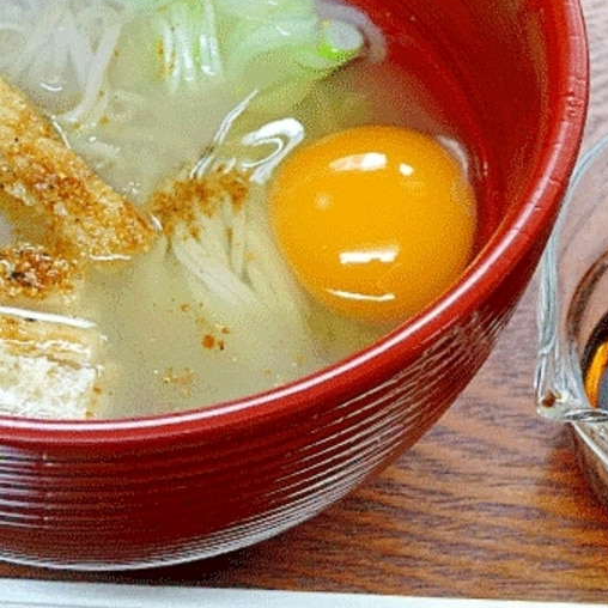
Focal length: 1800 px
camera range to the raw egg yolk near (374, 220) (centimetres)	33
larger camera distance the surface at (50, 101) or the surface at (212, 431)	surface at (50, 101)
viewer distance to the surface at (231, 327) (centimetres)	32
